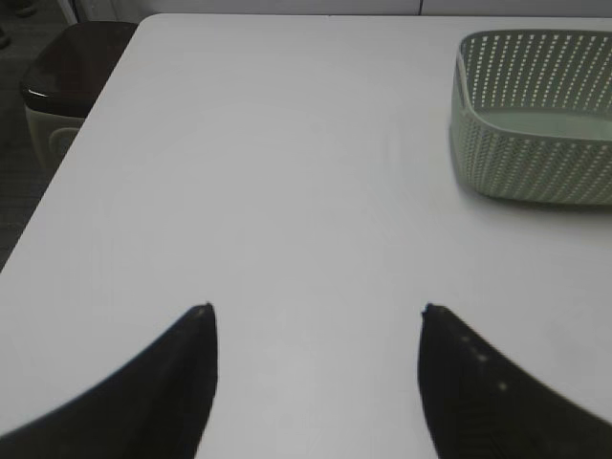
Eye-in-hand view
What's the z-distance of the spot at pixel (588, 364) from the camera?
Answer: Estimated at 341 mm.
How far is the spot at pixel (588, 364) located from the spot at pixel (459, 303)?
Answer: About 96 mm.
The spot at pixel (516, 96) closer than 220 mm to the lens? True or false?
Answer: False.
Depth of the spot at pixel (469, 182) from the viewer?
Answer: I'd say 438 mm.
Which is farther from the spot the photo was taken from, the spot at pixel (574, 150) or the spot at pixel (188, 375)?
Answer: The spot at pixel (574, 150), by depth.
